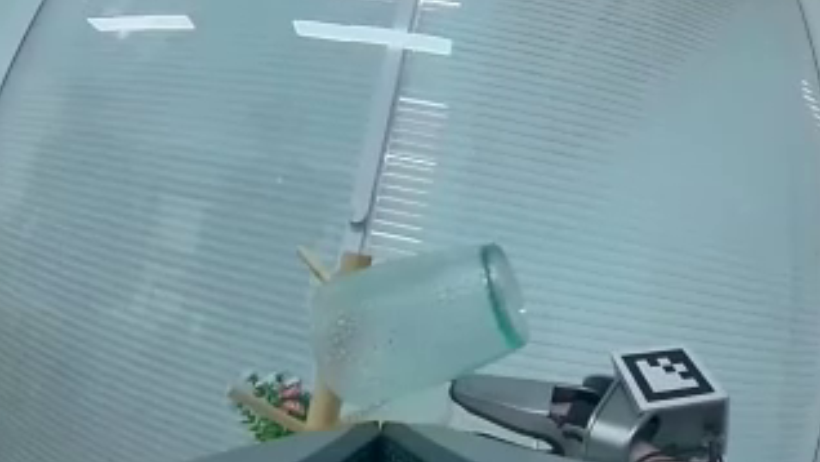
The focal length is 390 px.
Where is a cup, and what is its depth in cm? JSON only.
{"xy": [416, 321], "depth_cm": 17.8}
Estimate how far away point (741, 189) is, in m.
0.653
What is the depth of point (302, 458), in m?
0.083
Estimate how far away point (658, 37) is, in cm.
72.1
